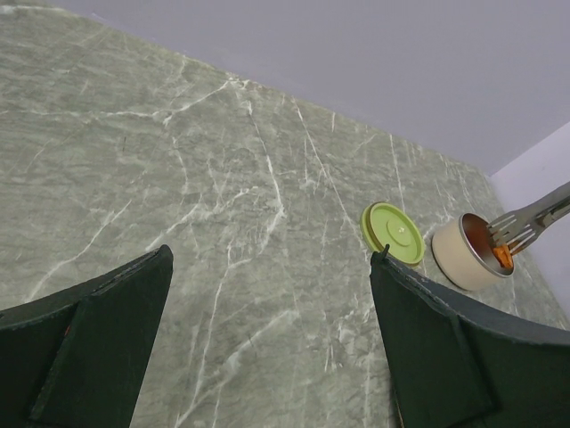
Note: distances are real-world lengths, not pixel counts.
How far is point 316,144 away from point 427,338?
1.644ft

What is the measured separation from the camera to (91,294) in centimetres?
9.3

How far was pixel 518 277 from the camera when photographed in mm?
670

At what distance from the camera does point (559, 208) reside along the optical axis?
44.5cm

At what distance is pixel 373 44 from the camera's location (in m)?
0.56

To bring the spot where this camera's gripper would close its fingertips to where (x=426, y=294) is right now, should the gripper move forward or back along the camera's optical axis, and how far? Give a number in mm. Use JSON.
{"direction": "back", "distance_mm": 54}

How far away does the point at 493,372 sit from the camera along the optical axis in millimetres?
61

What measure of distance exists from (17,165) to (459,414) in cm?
37.5

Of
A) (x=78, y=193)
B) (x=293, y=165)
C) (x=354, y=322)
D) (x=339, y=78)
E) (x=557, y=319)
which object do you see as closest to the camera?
(x=78, y=193)

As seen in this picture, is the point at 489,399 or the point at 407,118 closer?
the point at 489,399

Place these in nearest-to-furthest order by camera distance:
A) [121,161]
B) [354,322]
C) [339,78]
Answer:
[121,161]
[354,322]
[339,78]

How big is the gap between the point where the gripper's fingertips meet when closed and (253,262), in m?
0.23

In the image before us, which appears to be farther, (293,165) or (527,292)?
(527,292)

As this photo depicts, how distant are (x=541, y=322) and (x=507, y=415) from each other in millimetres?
718

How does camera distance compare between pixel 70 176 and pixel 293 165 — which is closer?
pixel 70 176

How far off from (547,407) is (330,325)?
344mm

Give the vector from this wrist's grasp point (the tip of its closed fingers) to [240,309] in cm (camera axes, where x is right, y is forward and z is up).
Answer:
(-3.7, 19.3, -7.4)

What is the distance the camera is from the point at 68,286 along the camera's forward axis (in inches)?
10.95

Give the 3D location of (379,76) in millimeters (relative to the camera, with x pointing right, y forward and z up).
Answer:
(170, 615, 248)

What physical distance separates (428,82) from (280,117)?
0.30 m

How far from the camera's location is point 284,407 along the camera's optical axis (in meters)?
0.31

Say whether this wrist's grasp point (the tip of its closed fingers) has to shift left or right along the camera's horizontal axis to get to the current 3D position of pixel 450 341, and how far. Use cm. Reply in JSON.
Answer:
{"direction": "right", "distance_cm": 4.3}

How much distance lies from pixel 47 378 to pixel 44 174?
307 millimetres

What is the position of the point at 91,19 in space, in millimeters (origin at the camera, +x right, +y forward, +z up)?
(-259, 464, 265)

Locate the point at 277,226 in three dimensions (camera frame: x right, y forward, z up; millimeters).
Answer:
(-8, 427, -12)

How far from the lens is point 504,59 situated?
0.62 metres

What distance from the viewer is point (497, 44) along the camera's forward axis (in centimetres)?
59.4
